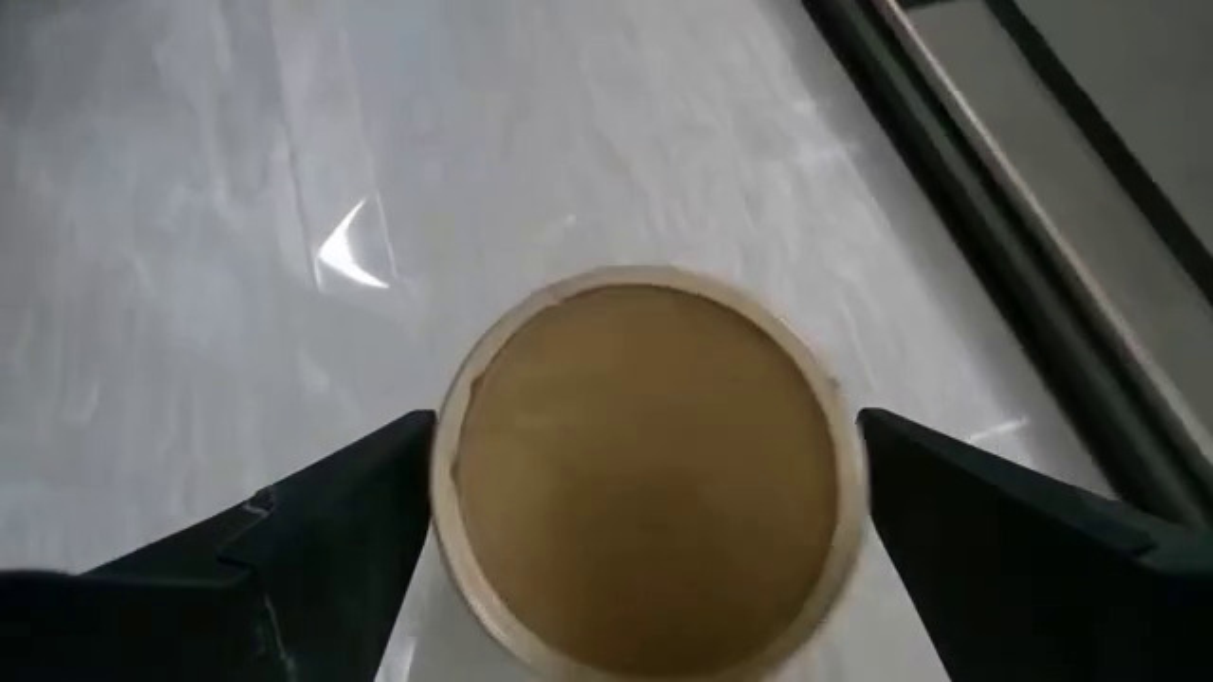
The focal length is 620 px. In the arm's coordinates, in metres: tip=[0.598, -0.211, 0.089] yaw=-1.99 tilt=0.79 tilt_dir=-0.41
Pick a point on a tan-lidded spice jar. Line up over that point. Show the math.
Tan-lidded spice jar: pixel (645, 465)
Going straight down, the gripper lands at: (662, 446)
Offset right in the image ≈ -0.004 m
Offset up in the image ≈ -0.006 m
Image right, in the arm's axes = (cos(yaw), sin(yaw)) = (cos(-1.99), sin(-1.99)) = (-0.407, -0.913)
Image up, in the arm's axes = (-sin(yaw), cos(yaw)) = (0.913, -0.407)
Move = offset right * image right + offset up * image up = -0.004 * (-0.407, -0.913) + (-0.006) * (0.913, -0.407) = (-0.004, 0.006) m
Goal = tip + move = (0.598, -0.211) + (-0.004, 0.006) = (0.594, -0.205) m
Distance to move = sqrt((-0.004)^2 + 0.006^2) = 0.007 m
Already lined up (within 0.02 m)? 0.007 < 0.02, so yes
